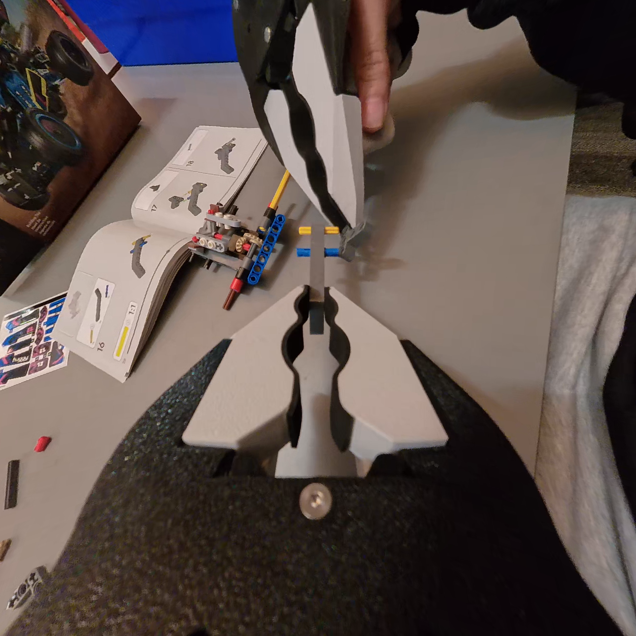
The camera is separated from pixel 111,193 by 295mm.
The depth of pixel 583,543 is 155mm.
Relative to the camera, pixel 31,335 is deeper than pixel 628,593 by 103mm.
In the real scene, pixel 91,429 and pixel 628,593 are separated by 337mm, point to point.
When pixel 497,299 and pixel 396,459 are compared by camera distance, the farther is pixel 497,299.
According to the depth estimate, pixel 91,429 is 193mm from the camera.
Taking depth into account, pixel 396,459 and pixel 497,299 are 142mm apart.
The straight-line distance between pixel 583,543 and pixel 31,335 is 439mm.
